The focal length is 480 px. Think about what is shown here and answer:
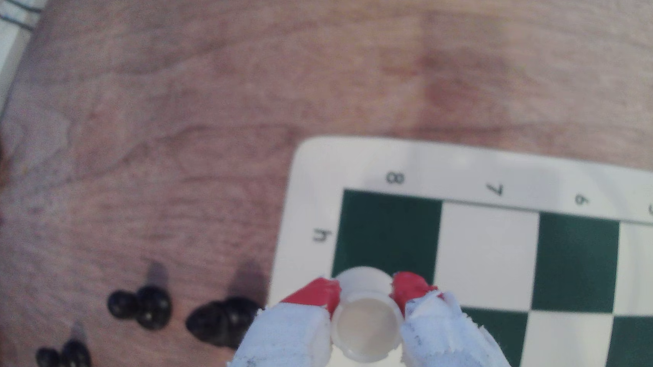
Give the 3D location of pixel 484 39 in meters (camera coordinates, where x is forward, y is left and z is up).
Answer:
(0.183, -0.066, 0.062)

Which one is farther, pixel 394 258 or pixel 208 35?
pixel 208 35

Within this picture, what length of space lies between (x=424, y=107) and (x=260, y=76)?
0.07 meters

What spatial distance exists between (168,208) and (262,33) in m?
0.09

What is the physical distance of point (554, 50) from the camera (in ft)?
0.58

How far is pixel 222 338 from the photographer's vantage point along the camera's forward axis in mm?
142

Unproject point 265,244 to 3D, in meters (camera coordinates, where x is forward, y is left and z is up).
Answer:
(0.178, 0.023, -0.023)

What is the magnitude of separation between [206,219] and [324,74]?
0.08 metres

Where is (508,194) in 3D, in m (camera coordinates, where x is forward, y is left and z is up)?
(0.166, -0.067, -0.004)

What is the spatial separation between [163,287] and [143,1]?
15.4cm

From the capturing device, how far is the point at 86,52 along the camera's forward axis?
0.23 metres

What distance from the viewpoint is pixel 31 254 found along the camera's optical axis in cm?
20.0

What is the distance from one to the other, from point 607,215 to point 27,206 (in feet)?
0.92

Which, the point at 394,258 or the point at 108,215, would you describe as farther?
the point at 108,215

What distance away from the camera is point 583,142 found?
0.541 ft

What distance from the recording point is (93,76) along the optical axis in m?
0.22

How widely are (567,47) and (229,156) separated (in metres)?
0.15

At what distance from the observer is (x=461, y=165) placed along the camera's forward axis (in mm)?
171

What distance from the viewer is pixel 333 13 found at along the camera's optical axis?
19.9cm

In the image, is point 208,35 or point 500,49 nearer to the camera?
point 500,49

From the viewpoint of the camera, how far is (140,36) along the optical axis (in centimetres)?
21.9
